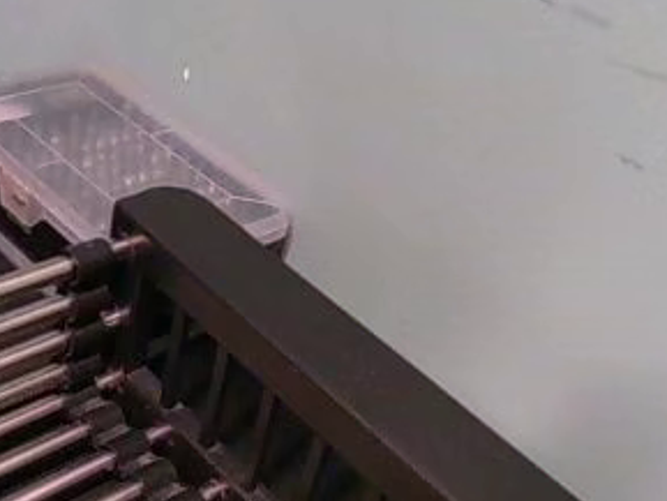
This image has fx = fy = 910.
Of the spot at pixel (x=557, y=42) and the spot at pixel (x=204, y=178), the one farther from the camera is the spot at pixel (x=204, y=178).
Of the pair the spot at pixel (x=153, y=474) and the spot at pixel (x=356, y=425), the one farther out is the spot at pixel (x=153, y=474).
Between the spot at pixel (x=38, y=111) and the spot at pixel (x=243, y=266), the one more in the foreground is the spot at pixel (x=243, y=266).
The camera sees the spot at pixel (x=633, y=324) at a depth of 0.304 metres.
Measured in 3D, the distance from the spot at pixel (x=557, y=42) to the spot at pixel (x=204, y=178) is 0.177 metres.
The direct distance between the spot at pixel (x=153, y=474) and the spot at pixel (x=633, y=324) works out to 0.169 metres.
